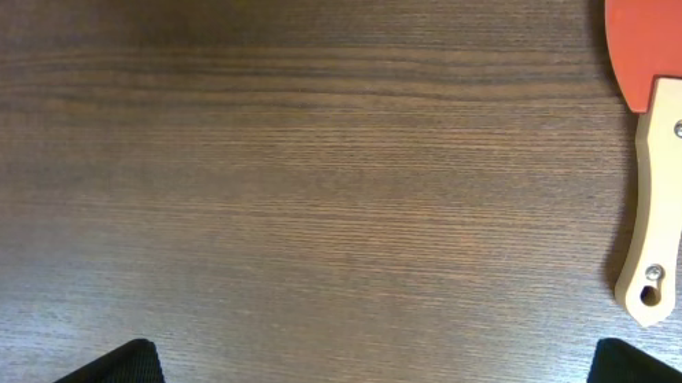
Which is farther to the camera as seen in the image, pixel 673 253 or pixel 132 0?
pixel 132 0

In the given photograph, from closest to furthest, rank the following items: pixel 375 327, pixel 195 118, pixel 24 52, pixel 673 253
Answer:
pixel 673 253 < pixel 375 327 < pixel 195 118 < pixel 24 52

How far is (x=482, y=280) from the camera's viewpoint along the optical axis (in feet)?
0.847

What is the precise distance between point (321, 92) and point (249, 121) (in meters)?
0.051

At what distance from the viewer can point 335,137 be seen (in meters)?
0.276

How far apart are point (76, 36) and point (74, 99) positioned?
43mm

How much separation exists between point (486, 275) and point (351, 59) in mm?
152

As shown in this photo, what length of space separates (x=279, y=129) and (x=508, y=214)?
0.149m

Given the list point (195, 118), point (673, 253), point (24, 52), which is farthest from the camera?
point (24, 52)

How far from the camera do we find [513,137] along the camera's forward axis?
25.2 centimetres

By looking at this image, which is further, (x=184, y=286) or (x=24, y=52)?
(x=24, y=52)

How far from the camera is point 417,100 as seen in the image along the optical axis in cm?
26.4

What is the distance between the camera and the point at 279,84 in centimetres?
28.3

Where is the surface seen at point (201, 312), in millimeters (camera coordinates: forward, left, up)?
(300, 92, -80)

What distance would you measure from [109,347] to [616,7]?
1.248 feet

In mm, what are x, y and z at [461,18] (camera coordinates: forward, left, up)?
(257, -71, 101)

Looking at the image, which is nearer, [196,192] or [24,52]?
[196,192]

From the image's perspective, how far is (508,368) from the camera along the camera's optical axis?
10.09 inches

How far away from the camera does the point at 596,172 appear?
0.242 metres

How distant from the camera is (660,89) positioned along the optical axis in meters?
0.219

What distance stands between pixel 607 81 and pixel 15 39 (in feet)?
1.276

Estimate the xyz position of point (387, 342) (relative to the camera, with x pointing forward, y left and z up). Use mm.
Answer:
(272, -29, -93)

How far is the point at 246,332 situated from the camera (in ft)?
0.964
